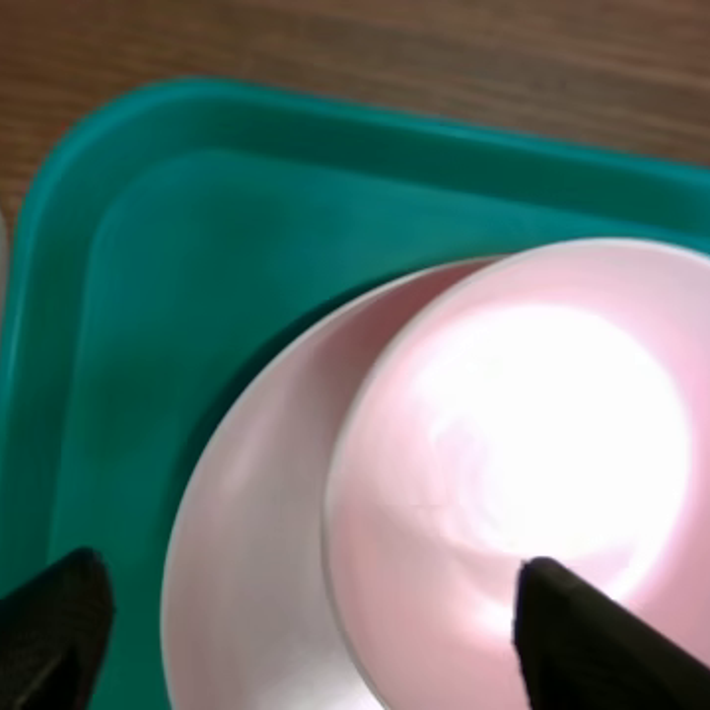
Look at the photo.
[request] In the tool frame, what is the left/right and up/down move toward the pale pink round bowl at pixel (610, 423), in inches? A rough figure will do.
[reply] Move 3 in right and 1 in down.
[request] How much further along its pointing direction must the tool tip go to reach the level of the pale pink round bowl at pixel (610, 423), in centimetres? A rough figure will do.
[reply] About 8 cm, forward only.
